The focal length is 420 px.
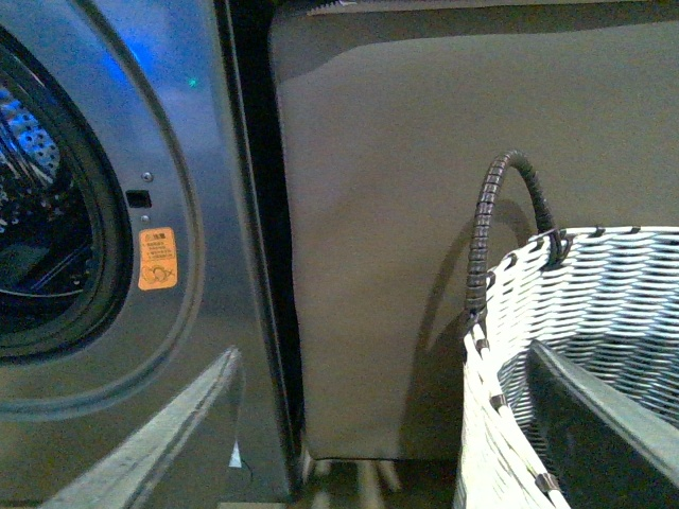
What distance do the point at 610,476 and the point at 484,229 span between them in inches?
7.14

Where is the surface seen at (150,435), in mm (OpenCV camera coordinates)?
(-32, 29, 70)

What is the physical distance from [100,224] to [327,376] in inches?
10.68

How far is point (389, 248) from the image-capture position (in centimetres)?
37.8

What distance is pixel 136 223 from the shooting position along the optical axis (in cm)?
35.5

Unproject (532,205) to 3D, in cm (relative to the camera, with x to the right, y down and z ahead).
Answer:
(16.2, -4.6, 35.5)

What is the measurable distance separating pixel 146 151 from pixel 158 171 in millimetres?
17

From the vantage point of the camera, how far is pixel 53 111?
0.310 metres

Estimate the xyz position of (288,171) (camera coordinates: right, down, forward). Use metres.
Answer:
(-0.043, -0.073, 0.350)

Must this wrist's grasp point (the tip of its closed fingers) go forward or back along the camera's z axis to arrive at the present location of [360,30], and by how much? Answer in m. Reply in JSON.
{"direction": "forward", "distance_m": 0.193}

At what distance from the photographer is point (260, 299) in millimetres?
392

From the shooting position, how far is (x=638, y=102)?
30.9cm

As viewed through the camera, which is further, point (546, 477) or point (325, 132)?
point (325, 132)

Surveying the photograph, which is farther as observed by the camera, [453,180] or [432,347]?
[432,347]

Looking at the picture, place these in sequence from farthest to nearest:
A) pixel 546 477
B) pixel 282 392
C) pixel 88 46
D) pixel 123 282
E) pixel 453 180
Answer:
pixel 282 392 → pixel 123 282 → pixel 453 180 → pixel 88 46 → pixel 546 477

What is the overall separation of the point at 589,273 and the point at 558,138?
12.4 centimetres

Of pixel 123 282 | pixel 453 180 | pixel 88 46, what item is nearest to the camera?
pixel 88 46

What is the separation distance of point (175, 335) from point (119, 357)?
7.6cm

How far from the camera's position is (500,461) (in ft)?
0.601

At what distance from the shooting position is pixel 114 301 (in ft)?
1.319

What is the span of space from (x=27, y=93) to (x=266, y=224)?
0.201 metres

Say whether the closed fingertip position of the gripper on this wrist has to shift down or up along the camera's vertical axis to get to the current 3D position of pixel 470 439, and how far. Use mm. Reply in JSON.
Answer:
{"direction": "down", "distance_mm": 73}

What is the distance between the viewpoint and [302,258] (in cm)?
39.2

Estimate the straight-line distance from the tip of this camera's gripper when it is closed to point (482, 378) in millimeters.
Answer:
137

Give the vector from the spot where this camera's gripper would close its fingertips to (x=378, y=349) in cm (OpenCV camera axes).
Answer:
(3.2, 7.1, 33.8)

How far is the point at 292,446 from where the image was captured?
51.7cm
